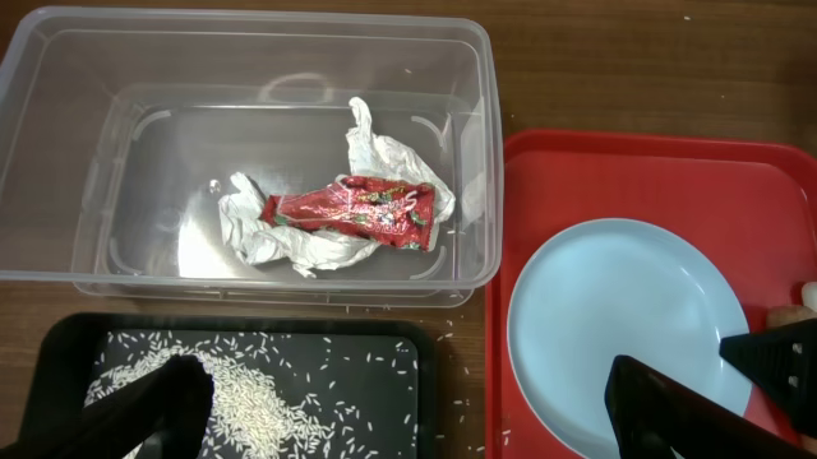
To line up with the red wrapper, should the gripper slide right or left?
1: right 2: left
2: left
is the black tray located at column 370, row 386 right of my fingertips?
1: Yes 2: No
2: No
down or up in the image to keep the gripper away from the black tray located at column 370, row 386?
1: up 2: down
1: up
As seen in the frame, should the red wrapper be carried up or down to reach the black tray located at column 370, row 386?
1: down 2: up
1: down
